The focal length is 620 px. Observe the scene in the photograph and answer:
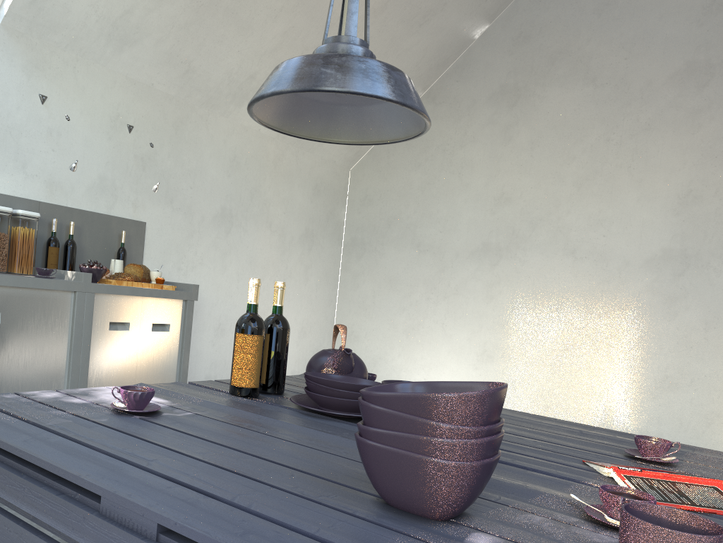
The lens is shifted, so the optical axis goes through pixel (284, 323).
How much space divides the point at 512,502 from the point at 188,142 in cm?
382

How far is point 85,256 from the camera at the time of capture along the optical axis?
380 centimetres

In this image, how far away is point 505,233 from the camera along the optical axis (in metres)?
5.05

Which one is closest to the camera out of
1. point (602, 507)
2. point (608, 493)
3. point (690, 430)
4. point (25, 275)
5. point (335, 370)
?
point (608, 493)

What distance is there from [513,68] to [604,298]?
200cm

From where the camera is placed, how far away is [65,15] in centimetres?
339

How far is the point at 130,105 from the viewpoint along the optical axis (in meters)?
3.96

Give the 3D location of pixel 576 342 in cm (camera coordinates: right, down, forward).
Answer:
(222, 14, 470)

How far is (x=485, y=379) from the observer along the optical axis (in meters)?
5.13

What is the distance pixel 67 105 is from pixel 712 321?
14.4ft

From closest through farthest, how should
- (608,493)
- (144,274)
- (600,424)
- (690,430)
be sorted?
(608,493), (144,274), (690,430), (600,424)

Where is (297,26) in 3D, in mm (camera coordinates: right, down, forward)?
(106, -2031, 4219)

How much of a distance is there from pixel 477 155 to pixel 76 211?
3334mm

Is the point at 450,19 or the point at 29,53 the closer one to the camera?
the point at 29,53

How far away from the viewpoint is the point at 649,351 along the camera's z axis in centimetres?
440

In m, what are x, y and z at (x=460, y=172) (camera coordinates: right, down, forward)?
(1.52, -1.30, 5.30)

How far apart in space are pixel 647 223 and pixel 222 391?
12.8 feet

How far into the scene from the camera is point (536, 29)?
493 cm

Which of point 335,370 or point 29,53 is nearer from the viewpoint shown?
point 335,370

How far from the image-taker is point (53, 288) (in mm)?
3046

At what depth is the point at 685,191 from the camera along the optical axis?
4288 millimetres

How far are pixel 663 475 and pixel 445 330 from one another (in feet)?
13.6
